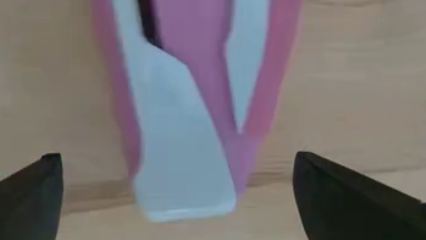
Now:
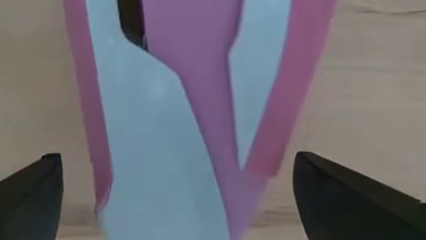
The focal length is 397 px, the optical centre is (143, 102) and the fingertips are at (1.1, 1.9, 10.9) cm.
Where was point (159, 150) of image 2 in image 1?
[176, 126]
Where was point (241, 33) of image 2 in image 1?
[233, 30]
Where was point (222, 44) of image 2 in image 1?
[218, 39]
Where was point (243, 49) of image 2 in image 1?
[235, 42]
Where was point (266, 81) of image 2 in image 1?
[254, 66]
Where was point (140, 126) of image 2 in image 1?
[161, 108]
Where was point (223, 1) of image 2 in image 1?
[218, 7]
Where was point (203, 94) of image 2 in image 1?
[206, 80]
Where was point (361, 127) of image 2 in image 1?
[327, 96]
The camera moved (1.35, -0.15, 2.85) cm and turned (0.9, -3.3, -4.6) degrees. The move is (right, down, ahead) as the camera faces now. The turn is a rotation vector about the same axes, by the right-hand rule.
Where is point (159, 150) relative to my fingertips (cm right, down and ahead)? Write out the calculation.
Match in image 1: (176, 126)
Lens distortion: small
Without the rotation = (176, 126) rotated by (-0.9, 3.3, 4.6) degrees = (197, 136)
Parallax in x = 197 - 159 = 38 px
Pixels from centre = 197 - 143 = 54 px
Depth = (focal length * move right - pixels from centre * move ahead) / parallax = (397 * 1.35 - 54 * 2.85) / 38 = (535.95 - 153.9) / 38 = 382.05 / 38 = 10.1 cm
Right of the camera = (x - centre x) * depth / focal length = (159 - 143) * 10.1 / 397 = 0.4 cm
Down from the camera = (y - centre y) * depth / focal length = (150 - 102) * 10.1 / 397 = 1.2 cm
From the fingertips = (right, down, depth) - fingertips = (0.4, 1.2, 10.1) - (1.1, 1.9, 10.9) = (-0.7, -0.7, -0.8) cm
Is that point where the fingertips would close? yes
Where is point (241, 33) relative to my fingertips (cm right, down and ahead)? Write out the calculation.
Match in image 1: (233, 30)
Lens distortion: small
Without the rotation = (233, 30) rotated by (-0.9, 3.3, 4.6) degrees = (262, 44)
Parallax in x = 262 - 241 = 21 px
Pixels from centre = 262 - 143 = 119 px
Depth = (focal length * move right - pixels from centre * move ahead) / parallax = (397 * 1.35 - 119 * 2.85) / 21 = (535.95 - 339.15) / 21 = 196.8 / 21 = 9.4 cm
Right of the camera = (x - centre x) * depth / focal length = (241 - 143) * 9.4 / 397 = 2.3 cm
Down from the camera = (y - centre y) * depth / focal length = (33 - 102) * 9.4 / 397 = -1.6 cm
From the fingertips = (right, down, depth) - fingertips = (2.3, -1.6, 9.4) - (1.1, 1.9, 10.9) = (1.2, -3.5, -1.5) cm
Is that point where the fingertips would close? no
